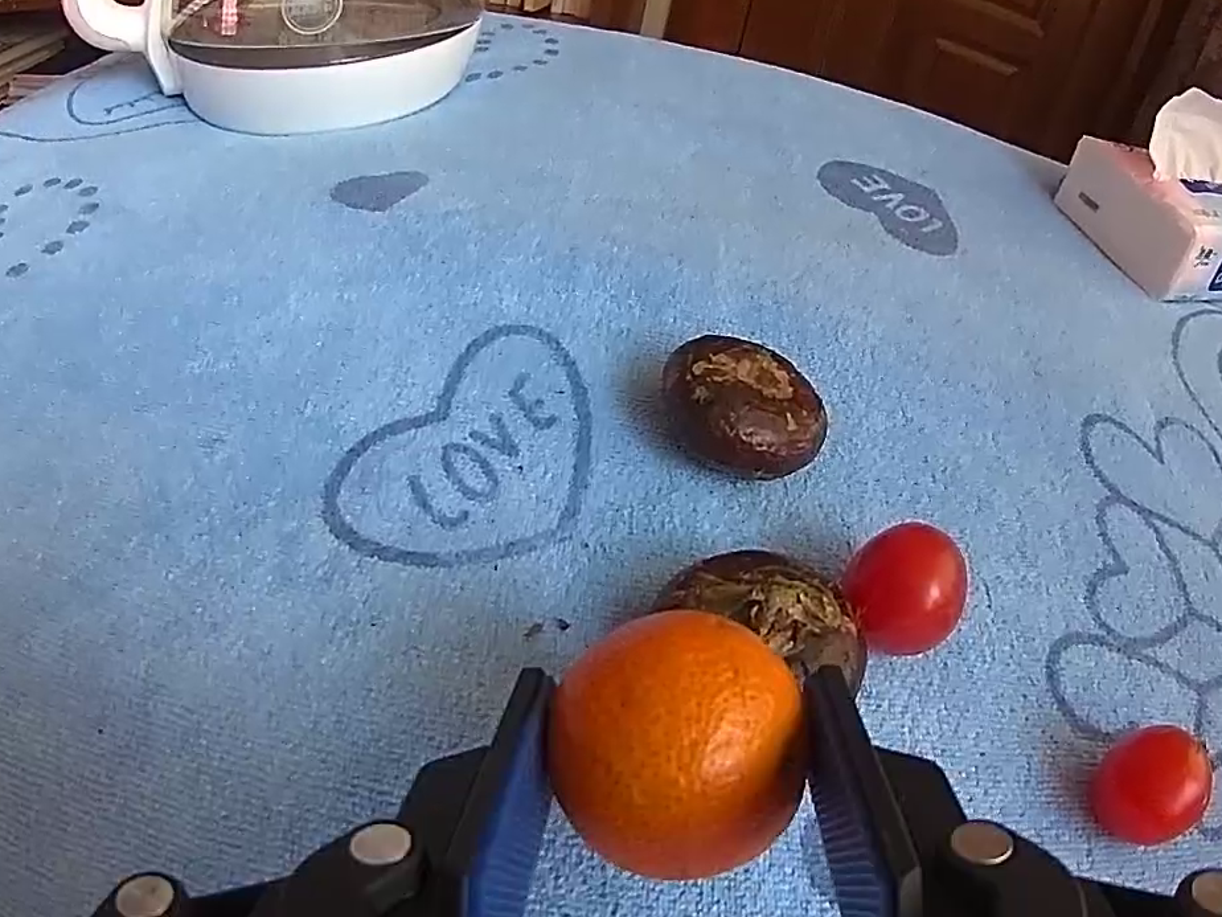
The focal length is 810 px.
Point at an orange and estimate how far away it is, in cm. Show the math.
Location: (677, 720)
Opposite edges: (548, 744), (804, 744)
Size in pixels = 804 - 548 = 256 px
Physical size ≈ 3.4 cm
Distance from the camera = focal length × physical size / size in pixels = 810 × 3.4 / 256 = 10.8 cm
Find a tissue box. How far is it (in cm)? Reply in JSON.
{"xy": [1177, 237], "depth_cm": 32.7}
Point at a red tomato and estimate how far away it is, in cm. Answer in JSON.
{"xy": [905, 584], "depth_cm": 16.1}
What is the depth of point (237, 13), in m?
0.25
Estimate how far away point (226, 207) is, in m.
0.23
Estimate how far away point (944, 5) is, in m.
1.11
